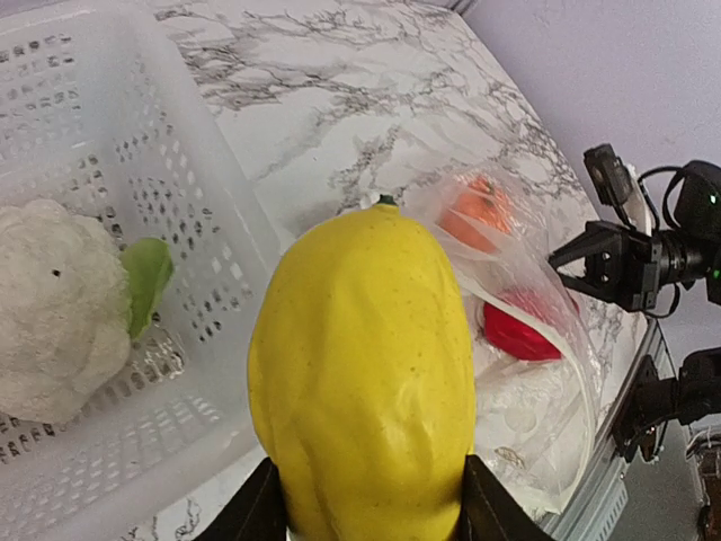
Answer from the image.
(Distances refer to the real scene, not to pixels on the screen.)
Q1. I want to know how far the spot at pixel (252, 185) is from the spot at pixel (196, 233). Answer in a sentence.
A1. The distance from the spot at pixel (252, 185) to the spot at pixel (196, 233) is 119 mm.

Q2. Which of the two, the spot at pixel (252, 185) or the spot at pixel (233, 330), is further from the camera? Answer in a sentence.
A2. In terms of distance to the camera, between the spot at pixel (252, 185) and the spot at pixel (233, 330) the larger belongs to the spot at pixel (252, 185).

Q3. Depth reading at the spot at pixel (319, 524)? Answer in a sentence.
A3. Relative to the camera, the spot at pixel (319, 524) sits at a depth of 68 mm.

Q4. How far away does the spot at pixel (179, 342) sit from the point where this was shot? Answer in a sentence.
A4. The camera is separated from the spot at pixel (179, 342) by 218 mm.

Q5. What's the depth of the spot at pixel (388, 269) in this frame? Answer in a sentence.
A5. Seen from the camera, the spot at pixel (388, 269) lies at a depth of 77 mm.

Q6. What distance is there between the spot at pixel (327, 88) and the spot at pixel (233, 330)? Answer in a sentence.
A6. Measured in 3D, the distance from the spot at pixel (327, 88) to the spot at pixel (233, 330) is 284 mm.

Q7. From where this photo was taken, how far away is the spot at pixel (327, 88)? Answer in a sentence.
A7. The spot at pixel (327, 88) sits 357 mm from the camera.

